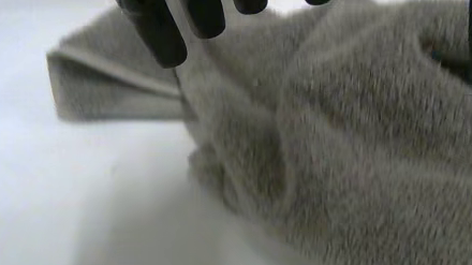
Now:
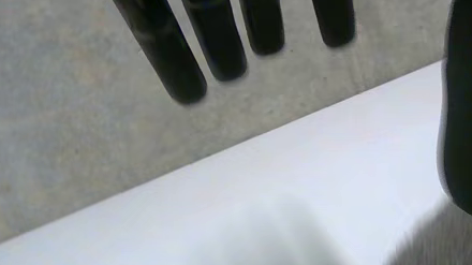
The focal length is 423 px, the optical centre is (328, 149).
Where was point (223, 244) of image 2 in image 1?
[26, 28]
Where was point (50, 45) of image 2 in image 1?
out of view
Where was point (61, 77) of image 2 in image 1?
out of view
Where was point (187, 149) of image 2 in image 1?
out of view
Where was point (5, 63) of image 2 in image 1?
out of view
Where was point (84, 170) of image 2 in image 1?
out of view
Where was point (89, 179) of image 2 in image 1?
out of view
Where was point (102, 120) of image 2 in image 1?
out of view
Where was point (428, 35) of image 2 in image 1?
out of view
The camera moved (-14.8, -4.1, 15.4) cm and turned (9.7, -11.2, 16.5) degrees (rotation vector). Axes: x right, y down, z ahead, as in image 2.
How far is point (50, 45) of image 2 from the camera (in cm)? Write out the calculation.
Match in image 1: out of view, so can't triangulate
Depth ≈ 45.3 cm
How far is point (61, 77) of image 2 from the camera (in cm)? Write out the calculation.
Match in image 1: out of view, so can't triangulate
Depth ≈ 46.5 cm
